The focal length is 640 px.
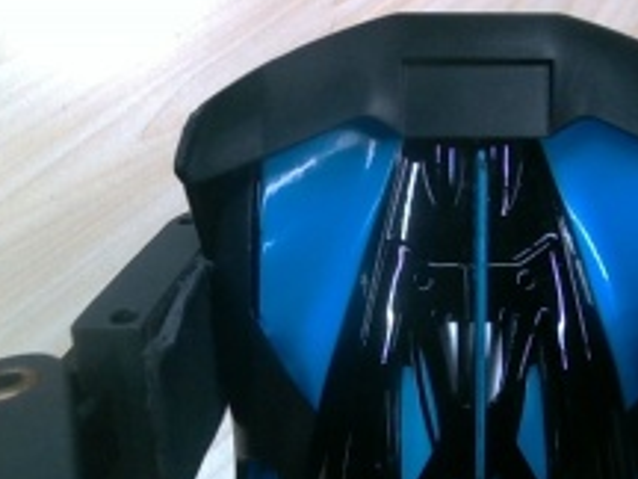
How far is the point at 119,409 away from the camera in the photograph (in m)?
0.071

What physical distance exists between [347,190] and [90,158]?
187 millimetres

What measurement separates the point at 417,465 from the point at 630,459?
0.026m

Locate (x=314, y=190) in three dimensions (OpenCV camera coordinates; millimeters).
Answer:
(0, -6, 76)

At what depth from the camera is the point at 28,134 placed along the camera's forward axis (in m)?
0.245

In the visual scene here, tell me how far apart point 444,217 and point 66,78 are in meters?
0.221

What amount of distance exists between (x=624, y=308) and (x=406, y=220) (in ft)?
0.091

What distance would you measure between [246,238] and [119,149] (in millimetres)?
178

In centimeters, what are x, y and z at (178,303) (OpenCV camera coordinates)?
(-1.6, 0.7, 7.6)

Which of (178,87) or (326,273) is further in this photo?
(178,87)

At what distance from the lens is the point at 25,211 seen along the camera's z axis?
23.1 centimetres

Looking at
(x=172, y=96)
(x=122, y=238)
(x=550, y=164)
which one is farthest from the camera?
(x=172, y=96)

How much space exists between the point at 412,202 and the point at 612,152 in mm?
24

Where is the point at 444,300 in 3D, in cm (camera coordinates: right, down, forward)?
(1.5, 0.7, 7.6)

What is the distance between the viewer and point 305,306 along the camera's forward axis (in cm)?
7.8

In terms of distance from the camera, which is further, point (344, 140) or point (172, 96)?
point (172, 96)

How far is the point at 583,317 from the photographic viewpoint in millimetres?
73

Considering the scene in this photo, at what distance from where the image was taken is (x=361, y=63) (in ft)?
0.237

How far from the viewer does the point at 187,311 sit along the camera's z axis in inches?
3.01

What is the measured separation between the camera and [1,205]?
0.761ft

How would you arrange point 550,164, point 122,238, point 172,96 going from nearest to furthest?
1. point 550,164
2. point 122,238
3. point 172,96

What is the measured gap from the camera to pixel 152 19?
0.269 m
